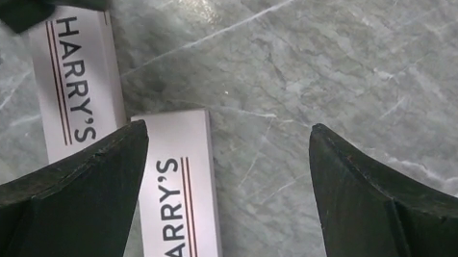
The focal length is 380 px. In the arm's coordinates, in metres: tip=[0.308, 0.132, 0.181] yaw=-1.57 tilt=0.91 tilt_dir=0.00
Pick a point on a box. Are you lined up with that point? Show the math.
Box: at (179, 217)
Going straight down, the gripper lands at: (234, 113)
Error right in the image ≈ -0.041 m
Error up in the image ≈ -0.077 m
Image right, in the arm's axes = (cos(yaw), sin(yaw)) = (cos(-1.57), sin(-1.57)) = (0.001, -1.000)
Image up, in the arm's axes = (-sin(yaw), cos(yaw)) = (1.000, 0.001)
Move = error right × image right + error up × image up = -0.041 × (0.001, -1.000) + (-0.077) × (1.000, 0.001) = (-0.077, 0.041) m
New position = tip + move = (0.308, 0.132) + (-0.077, 0.041) = (0.231, 0.173) m
Distance to move = √((-0.077)² + 0.041²) = 0.087 m
Lined up (within 0.02 m)? 0.087 ≥ 0.02, so no
